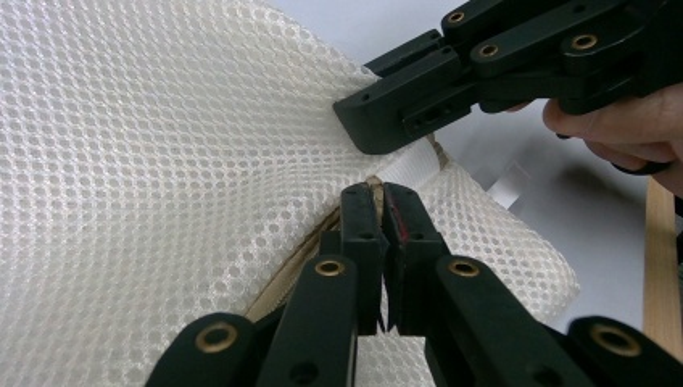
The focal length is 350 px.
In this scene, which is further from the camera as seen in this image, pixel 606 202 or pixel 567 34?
pixel 606 202

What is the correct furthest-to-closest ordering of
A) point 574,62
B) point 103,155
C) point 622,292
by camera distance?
point 622,292 > point 103,155 > point 574,62

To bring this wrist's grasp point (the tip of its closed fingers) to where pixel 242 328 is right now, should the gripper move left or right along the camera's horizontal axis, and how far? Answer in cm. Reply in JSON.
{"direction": "left", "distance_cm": 2.6}

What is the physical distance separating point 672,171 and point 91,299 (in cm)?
22.7

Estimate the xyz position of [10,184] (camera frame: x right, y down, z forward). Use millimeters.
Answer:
(-112, -3, 118)

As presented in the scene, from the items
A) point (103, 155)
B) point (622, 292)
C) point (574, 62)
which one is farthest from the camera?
point (622, 292)

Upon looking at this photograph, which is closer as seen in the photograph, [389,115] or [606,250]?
[389,115]

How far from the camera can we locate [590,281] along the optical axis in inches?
6.89

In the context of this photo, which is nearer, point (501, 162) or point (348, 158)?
point (348, 158)

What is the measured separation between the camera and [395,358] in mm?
99

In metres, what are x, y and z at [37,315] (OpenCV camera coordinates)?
(-0.091, 0.037, 0.104)

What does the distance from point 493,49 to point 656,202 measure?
199 millimetres

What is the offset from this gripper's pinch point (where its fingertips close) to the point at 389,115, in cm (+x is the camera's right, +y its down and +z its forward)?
(0.6, -3.3, 0.3)

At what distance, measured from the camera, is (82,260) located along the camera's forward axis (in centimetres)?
9.8

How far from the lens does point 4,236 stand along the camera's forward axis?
109 mm

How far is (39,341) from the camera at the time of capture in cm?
10.1

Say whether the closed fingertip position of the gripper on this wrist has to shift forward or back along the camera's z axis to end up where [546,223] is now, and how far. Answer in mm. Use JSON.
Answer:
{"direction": "forward", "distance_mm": 74}

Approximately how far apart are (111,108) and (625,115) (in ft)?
0.586

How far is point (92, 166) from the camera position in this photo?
118 mm

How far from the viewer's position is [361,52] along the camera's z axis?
0.213m

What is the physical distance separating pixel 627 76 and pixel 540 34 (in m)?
0.026

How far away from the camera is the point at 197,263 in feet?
0.313

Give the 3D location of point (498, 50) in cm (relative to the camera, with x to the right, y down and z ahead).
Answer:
(4.4, -4.0, 9.8)

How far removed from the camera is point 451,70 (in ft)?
0.353

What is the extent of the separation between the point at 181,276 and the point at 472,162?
0.530ft

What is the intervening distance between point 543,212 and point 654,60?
4.46 inches

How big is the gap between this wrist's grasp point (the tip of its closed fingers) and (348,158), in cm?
2.9
